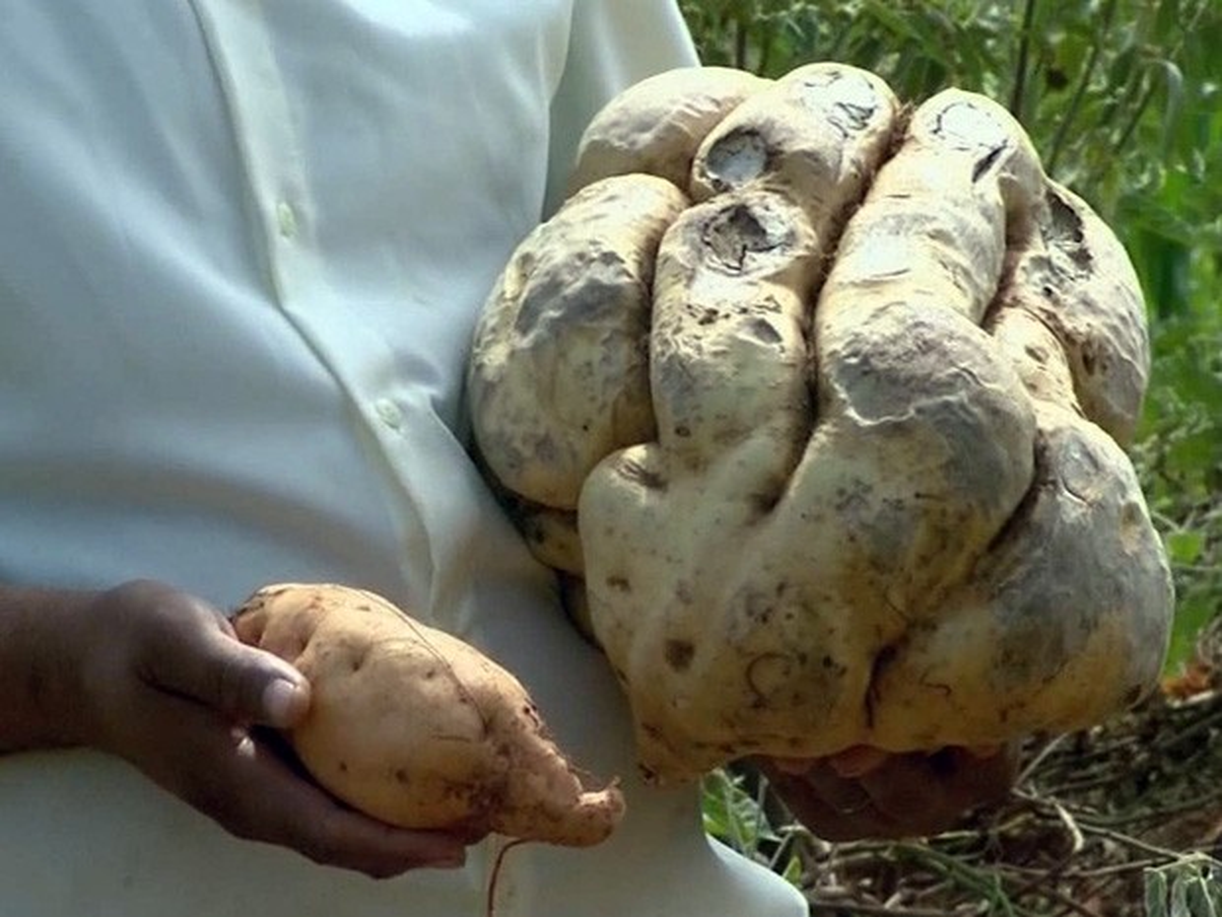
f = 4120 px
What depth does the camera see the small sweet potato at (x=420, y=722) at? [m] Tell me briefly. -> The small sweet potato at (x=420, y=722) lies at roughly 1.60m from the camera.
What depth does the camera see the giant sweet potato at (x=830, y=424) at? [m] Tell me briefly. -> The giant sweet potato at (x=830, y=424) lies at roughly 1.64m from the camera.
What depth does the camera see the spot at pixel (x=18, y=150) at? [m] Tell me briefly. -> The spot at pixel (x=18, y=150) lies at roughly 1.71m from the camera.
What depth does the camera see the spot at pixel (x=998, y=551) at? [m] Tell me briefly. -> The spot at pixel (x=998, y=551) lies at roughly 1.65m from the camera.
